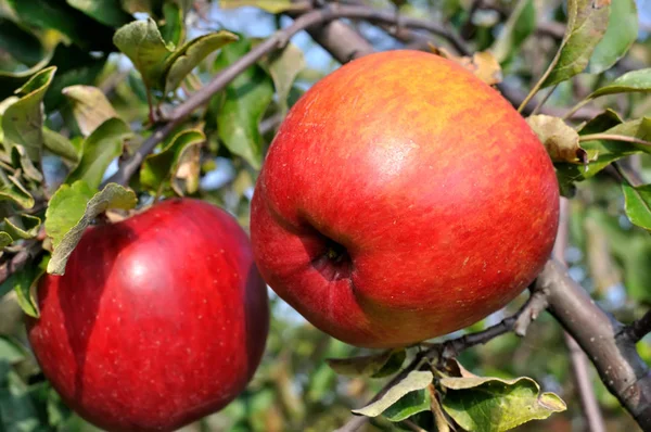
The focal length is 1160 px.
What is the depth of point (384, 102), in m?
0.298
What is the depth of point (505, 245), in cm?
29.5
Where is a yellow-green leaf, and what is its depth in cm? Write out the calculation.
Pixel: (79, 216)
Edge pixels: (48, 263), (115, 183)
Size in pixels = √((115 − 48)² + (263 − 183)²) = 104 px
Physical size ≈ 2.9 cm
Distance from the camera = focal length × physical size ÷ size in pixels = 1160 × 2.9 ÷ 104 = 32.3 cm
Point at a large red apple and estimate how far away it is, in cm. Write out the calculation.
Pixel: (403, 201)
Edge pixels: (255, 255), (544, 151)
Size in pixels = √((544 − 255)² + (255 − 151)²) = 307 px
Physical size ≈ 7.8 cm
Distance from the camera = focal length × physical size ÷ size in pixels = 1160 × 7.8 ÷ 307 = 29.5 cm
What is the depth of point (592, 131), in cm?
34.1
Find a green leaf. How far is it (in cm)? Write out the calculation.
Pixel: (243, 105)
Edge pixels: (241, 39), (251, 165)
Size in pixels = √((251 − 241)² + (165 − 39)²) = 126 px
Physical size ≈ 4.4 cm
Distance from the camera = focal length × physical size ÷ size in pixels = 1160 × 4.4 ÷ 126 = 40.5 cm
